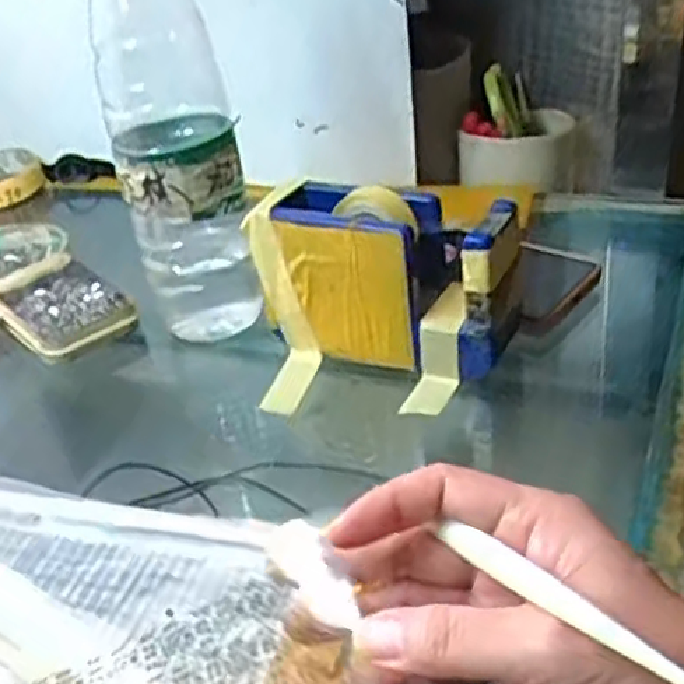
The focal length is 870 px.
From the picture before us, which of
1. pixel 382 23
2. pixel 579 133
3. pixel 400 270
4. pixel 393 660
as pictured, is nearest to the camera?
pixel 393 660

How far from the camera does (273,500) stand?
63.8 centimetres

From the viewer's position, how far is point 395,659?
0.825 ft

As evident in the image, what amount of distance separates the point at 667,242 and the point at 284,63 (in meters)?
0.30

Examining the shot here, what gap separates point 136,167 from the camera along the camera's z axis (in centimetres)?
46.1

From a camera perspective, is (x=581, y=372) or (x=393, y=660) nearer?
(x=393, y=660)

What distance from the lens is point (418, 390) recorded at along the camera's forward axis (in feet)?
1.49

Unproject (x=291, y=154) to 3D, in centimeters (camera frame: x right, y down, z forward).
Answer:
(-3.9, -14.6, 69.5)

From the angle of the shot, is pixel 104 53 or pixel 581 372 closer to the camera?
pixel 104 53

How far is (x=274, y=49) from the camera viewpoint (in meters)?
0.63

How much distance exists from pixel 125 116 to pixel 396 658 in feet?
1.04

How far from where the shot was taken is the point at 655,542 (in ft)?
1.14

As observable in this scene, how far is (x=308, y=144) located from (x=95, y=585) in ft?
1.37

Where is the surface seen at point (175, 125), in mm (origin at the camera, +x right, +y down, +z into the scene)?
(-93, -121, 503)

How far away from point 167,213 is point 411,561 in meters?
0.26

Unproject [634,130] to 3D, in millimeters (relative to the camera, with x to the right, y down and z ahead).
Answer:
(216, -155, 651)

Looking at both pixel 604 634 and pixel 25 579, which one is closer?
pixel 604 634

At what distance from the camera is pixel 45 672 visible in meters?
0.31

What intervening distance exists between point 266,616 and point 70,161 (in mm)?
576

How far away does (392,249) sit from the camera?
0.43 meters

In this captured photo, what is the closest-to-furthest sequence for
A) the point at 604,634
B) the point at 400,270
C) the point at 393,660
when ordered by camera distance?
the point at 604,634 → the point at 393,660 → the point at 400,270

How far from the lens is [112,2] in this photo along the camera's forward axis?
1.428 ft

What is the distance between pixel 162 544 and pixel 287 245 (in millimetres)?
169
